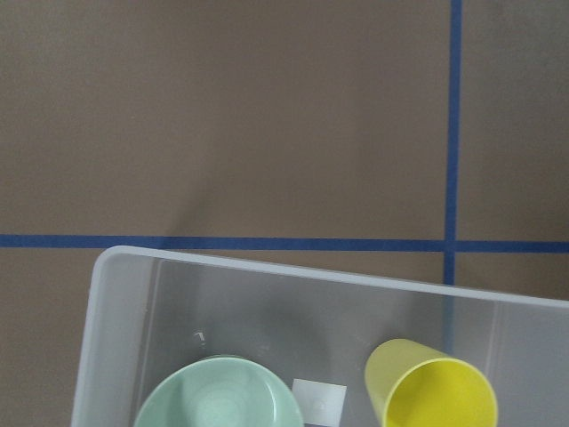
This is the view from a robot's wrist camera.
range to pixel 172,283 = 33 cm
estimated depth of pixel 556,285 = 36 cm
depth at pixel 116,107 = 33 cm
